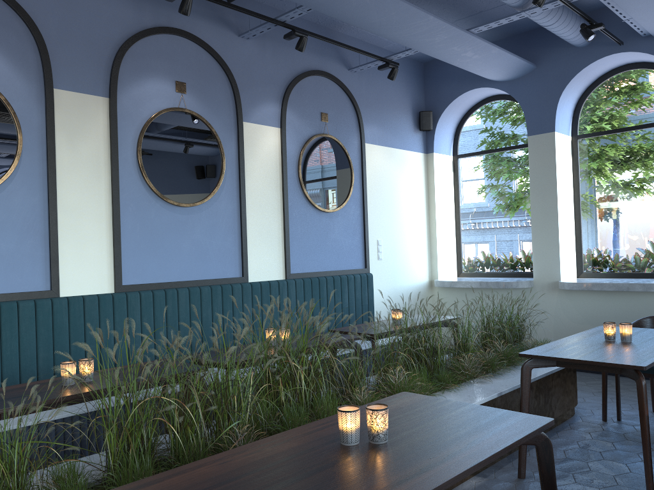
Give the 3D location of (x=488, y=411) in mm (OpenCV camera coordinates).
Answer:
(641, 662, 2244)

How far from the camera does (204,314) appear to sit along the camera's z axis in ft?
16.1

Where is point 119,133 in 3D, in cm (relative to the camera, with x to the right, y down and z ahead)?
(-165, -89, 450)

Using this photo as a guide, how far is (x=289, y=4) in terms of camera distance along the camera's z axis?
5654 mm

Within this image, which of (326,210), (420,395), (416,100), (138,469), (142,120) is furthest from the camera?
(416,100)

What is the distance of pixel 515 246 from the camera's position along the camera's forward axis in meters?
7.26

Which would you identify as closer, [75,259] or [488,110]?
[75,259]

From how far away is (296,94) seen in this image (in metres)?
5.90

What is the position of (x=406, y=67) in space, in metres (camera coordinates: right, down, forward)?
(1.03, -2.30, 7.32)

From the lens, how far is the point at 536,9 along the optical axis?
4.98 m

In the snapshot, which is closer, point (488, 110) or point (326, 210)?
point (326, 210)

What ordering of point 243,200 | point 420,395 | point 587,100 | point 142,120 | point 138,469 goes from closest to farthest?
point 138,469, point 420,395, point 142,120, point 243,200, point 587,100

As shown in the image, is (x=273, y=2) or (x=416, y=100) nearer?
(x=273, y=2)

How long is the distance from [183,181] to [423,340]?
2.48 m

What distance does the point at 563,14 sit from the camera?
545 centimetres

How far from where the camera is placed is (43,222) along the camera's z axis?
160 inches

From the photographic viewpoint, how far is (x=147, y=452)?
2365mm

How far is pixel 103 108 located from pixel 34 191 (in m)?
0.85

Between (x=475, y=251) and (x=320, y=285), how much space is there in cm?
271

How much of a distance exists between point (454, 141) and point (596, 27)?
9.13ft

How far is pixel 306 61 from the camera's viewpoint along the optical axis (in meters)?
6.02

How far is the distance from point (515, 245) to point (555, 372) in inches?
124

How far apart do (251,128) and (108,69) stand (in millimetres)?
1440
